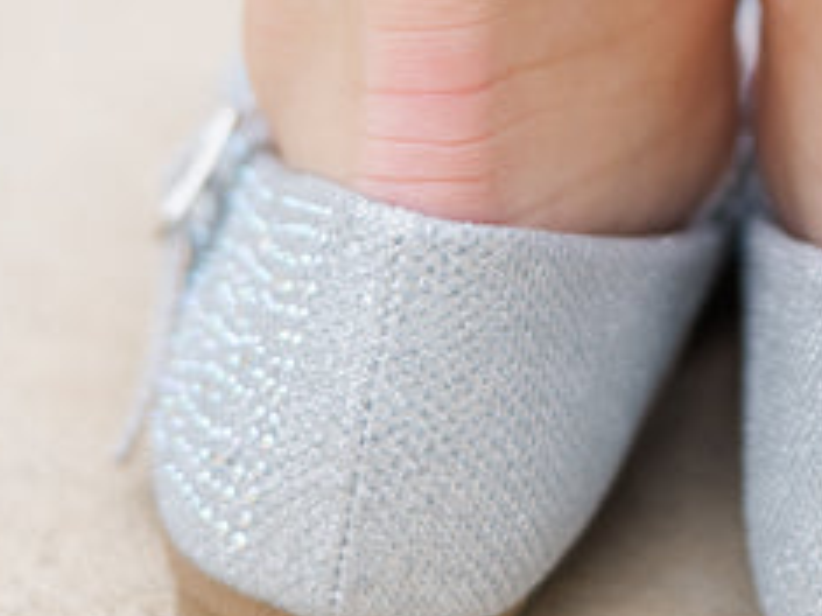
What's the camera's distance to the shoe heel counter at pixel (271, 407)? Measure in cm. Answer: 58.9 cm
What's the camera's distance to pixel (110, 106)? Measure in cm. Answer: 74.2 cm
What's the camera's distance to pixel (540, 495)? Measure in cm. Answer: 59.8 cm
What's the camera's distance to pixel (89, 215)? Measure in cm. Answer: 70.8 cm
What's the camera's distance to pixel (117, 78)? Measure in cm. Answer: 75.1 cm
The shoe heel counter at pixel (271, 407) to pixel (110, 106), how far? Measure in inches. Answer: 6.3 in
